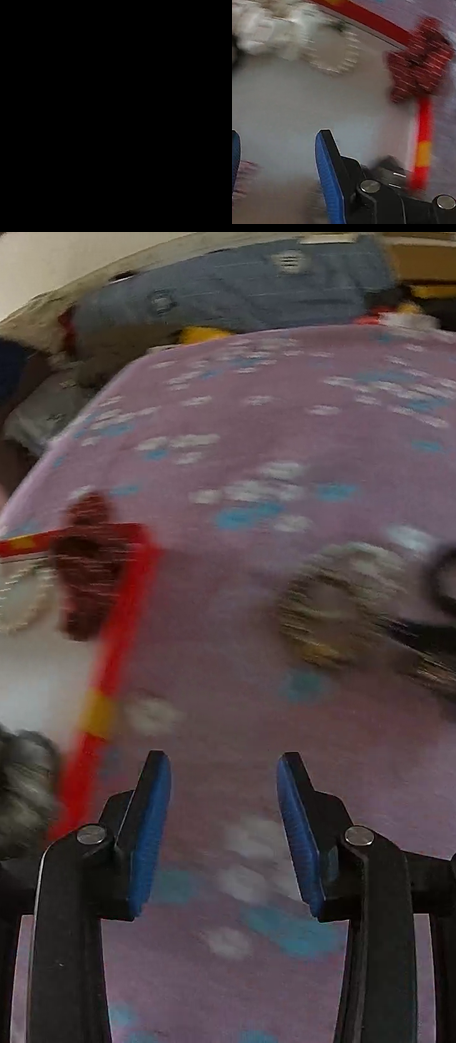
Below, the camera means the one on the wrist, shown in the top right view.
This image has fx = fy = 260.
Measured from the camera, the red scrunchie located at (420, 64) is 0.263 metres away.
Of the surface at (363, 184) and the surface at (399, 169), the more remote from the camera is the surface at (399, 169).
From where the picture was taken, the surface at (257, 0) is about 0.210 metres away.
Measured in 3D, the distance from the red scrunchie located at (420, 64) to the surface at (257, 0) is 0.178 metres.
